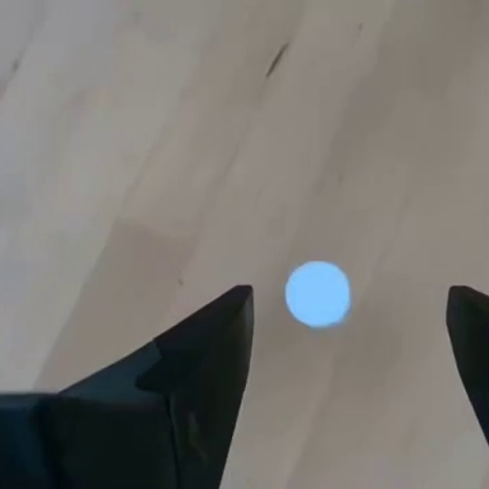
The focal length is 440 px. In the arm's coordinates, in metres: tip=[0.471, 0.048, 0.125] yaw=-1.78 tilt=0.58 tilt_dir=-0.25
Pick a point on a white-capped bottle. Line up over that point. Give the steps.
White-capped bottle: at (318, 295)
Where the gripper would land: (331, 326)
Error right in the picture ≈ -0.006 m
Error up in the picture ≈ 0.012 m
Picture right, in the arm's axes = (cos(yaw), sin(yaw)) = (cos(-1.78), sin(-1.78)) = (-0.208, -0.978)
Picture up, in the arm's axes = (-sin(yaw), cos(yaw)) = (0.978, -0.208)
Move = error right * picture right + error up * picture up = -0.006 * (-0.208, -0.978) + 0.012 * (0.978, -0.208) = (0.013, 0.003) m
New position = tip + move = (0.471, 0.048) + (0.013, 0.003) = (0.484, 0.051) m
Length of the move = sqrt(0.013^2 + 0.003^2) = 0.013 m
Lined up to begin with (within 0.02 m)? 0.013 < 0.02, so yes
